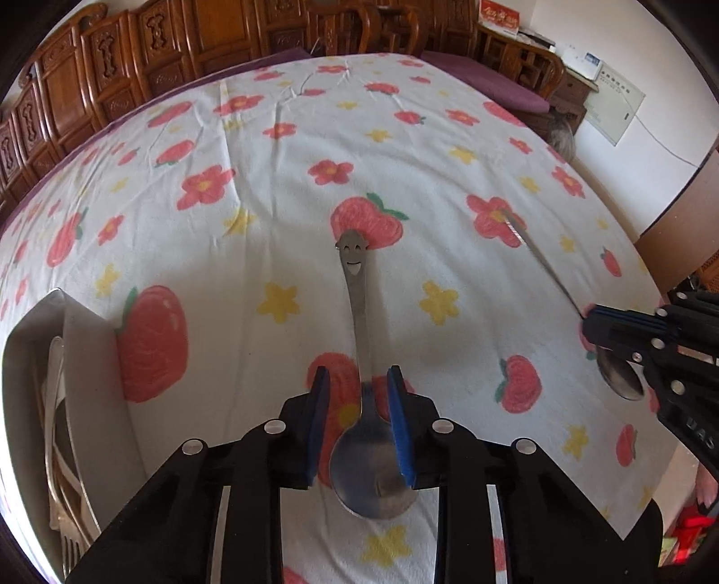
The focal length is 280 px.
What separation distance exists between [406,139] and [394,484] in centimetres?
27.3

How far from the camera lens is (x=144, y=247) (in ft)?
0.54

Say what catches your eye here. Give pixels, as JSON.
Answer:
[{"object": "white utensil box", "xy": [85, 359]}]

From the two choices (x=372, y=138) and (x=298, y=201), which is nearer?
(x=298, y=201)

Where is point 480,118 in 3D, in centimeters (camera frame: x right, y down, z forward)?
(16.0, -24.7, 27.7)

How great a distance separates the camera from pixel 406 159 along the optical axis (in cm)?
21.6

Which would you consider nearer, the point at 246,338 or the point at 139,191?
the point at 246,338

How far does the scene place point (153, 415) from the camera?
0.389 ft

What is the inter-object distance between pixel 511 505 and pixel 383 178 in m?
0.22

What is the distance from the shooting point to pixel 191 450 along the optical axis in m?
0.06

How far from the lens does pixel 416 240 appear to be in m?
0.18

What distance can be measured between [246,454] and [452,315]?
0.429 feet

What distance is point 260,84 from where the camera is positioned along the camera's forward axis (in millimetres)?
299

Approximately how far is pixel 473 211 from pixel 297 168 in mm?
145

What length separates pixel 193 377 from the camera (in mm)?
131

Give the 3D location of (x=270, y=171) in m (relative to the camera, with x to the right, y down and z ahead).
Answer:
(-0.073, -0.111, 0.201)

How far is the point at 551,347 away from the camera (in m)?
0.15
